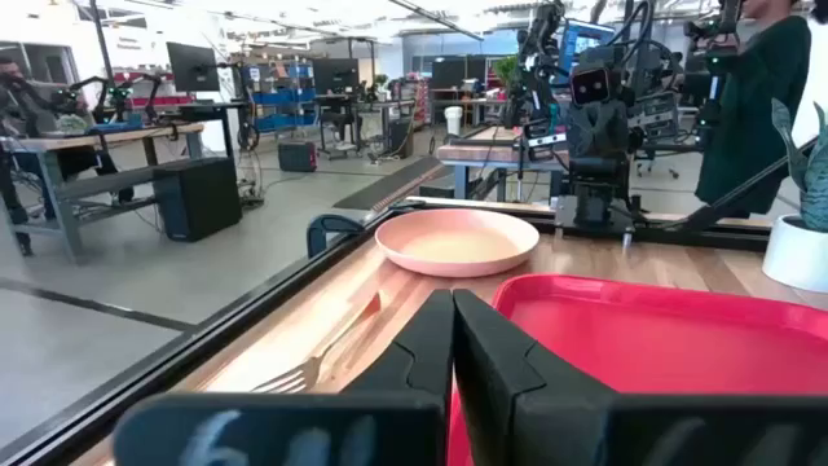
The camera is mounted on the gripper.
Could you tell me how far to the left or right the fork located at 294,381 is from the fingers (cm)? Probably 12.0 cm to the left.
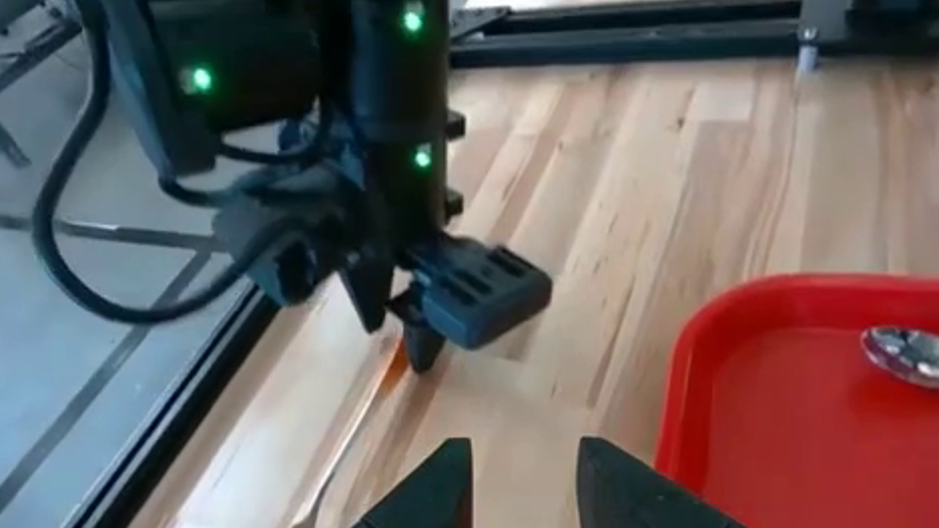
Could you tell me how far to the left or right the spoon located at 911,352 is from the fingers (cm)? Probably 19.5 cm to the right.
